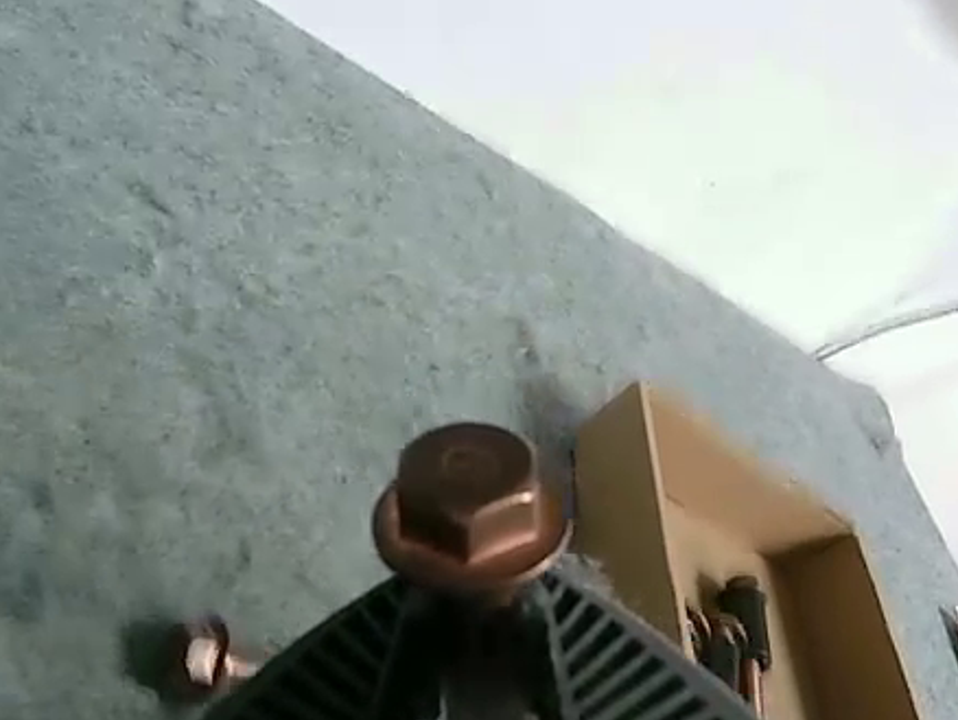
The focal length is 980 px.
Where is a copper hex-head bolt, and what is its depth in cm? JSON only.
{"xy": [469, 519], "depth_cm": 9.8}
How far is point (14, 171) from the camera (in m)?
0.267
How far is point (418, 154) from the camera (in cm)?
44.6
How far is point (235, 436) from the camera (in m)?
0.269
